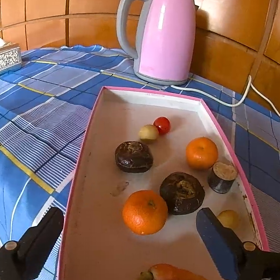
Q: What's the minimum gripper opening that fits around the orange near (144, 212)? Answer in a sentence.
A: The width across the orange near (144, 212) works out to 3.9 cm.
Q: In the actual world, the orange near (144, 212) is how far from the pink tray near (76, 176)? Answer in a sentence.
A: The actual distance between the orange near (144, 212) and the pink tray near (76, 176) is close to 7.3 cm.
